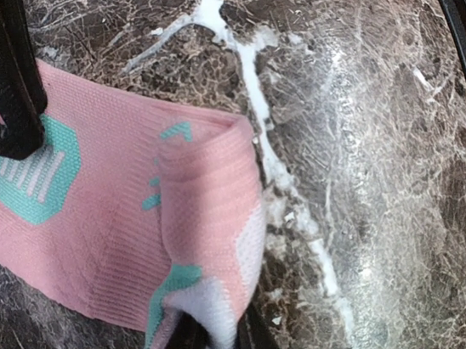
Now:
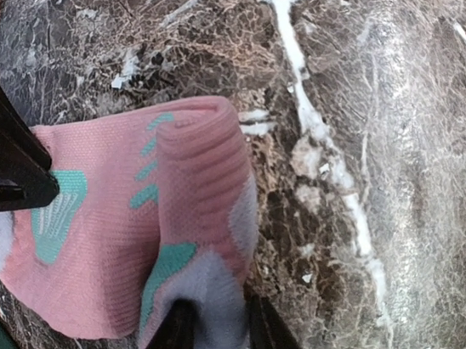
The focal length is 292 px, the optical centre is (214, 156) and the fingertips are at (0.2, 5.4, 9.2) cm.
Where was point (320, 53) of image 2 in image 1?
[284, 104]
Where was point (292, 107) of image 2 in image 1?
[256, 158]
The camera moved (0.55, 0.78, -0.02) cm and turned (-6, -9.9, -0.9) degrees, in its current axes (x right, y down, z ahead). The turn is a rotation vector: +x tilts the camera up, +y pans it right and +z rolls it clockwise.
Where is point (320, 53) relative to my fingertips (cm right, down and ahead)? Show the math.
Same point in image 1: (284, 104)
Lens distortion: too large to triangulate
Depth ≈ 9.8 cm
Right of the camera ≈ 3.9 cm
Down from the camera ≈ -3.8 cm
From the fingertips = (right, down, depth) − fingertips = (3.9, -3.8, 9.8) − (0.2, 5.4, 9.2) = (3.7, -9.2, 0.6) cm
Between the fingers? no
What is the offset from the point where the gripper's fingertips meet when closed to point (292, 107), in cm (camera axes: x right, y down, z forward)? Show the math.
Same point in image 1: (256, 158)
Lens distortion: small
With the camera's turn undone = (256, 158) rotated by (6, 9.9, 0.9) degrees = (310, 128)
Disparity in y = 128 − 107 = 21 px
Pixels from centre = 128 − 156 = -28 px
Depth = (focal length × move down − pixels from centre × move ahead) ÷ disparity = (292 × 0.78 − (-28) × (-0.02)) ÷ 21 = (227.76 − 0.56) ÷ 21 = 227.2 ÷ 21 = 10.8 cm
Right of the camera = (x − centre x) × depth ÷ focal length = (292 − 214) × 10.8 ÷ 292 = 2.9 cm
Down from the camera = (y − centre y) × depth ÷ focal length = (107 − 156) × 10.8 ÷ 292 = -1.8 cm
From the fingertips = (right, down, depth) − fingertips = (2.9, -1.8, 10.8) − (0.2, 5.4, 9.2) = (2.7, -7.2, 1.6) cm
Between the fingers? no
